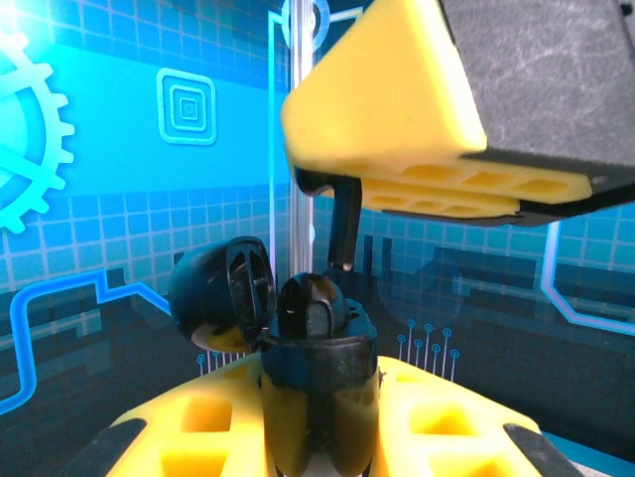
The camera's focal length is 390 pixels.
[request] Estimate the distance from the camera to the black charging case located at (317, 388). (Unit: meters) Number only.
[reply] 0.063
[request] Estimate the distance from the camera to the spot at pixel (513, 55). (Unit: meters) Number only.
[reply] 0.062
[request] Estimate the distance from the camera to the spot at pixel (614, 132). (Unit: meters) Number only.
[reply] 0.062
[request] Estimate the distance from the camera to the spot at pixel (269, 344). (Unit: meters) Number only.
[reply] 0.067
[request] Estimate the distance from the camera to the spot at pixel (173, 183). (Unit: meters) Number only.
[reply] 0.633
